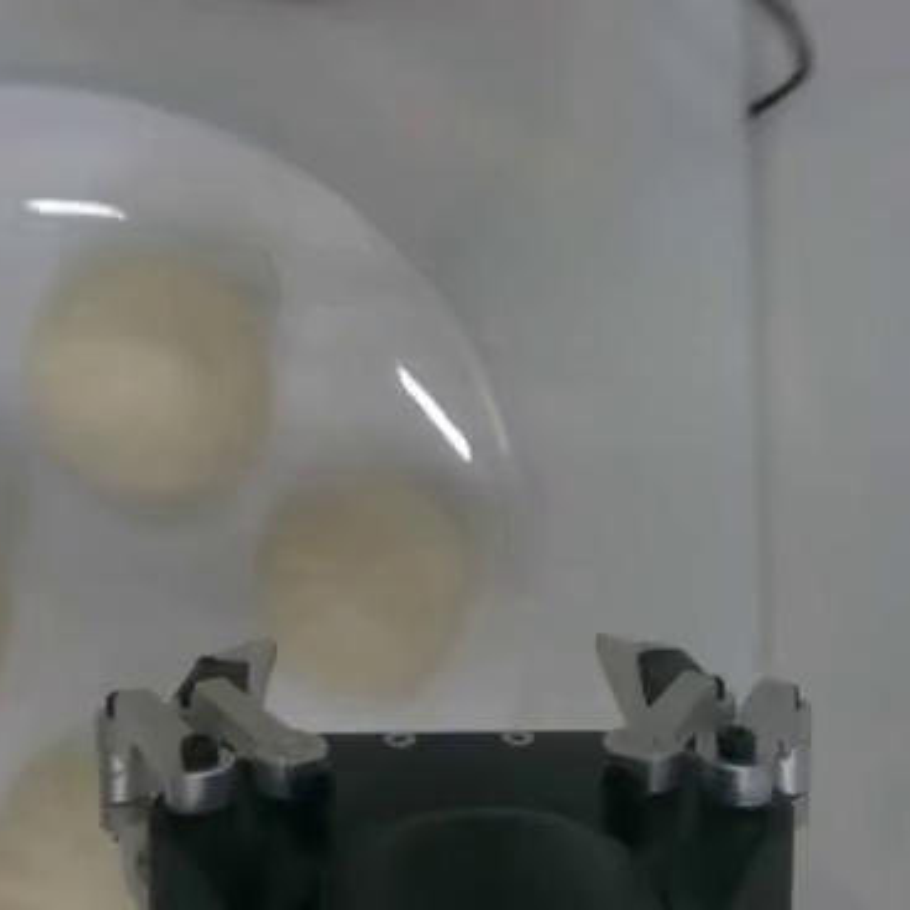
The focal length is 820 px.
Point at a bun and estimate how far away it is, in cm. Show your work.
Position in the image: (357, 579)
Edges: (367, 471), (367, 701)
Apparent span = 701 - 471 = 230 px
Real span ≈ 8.7 cm
Depth = focal length · real span / apparent span = 820 · 8.7 / 230 = 31.0 cm
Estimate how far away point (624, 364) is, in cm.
39.2
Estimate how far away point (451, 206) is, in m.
0.352
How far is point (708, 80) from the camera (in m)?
0.439
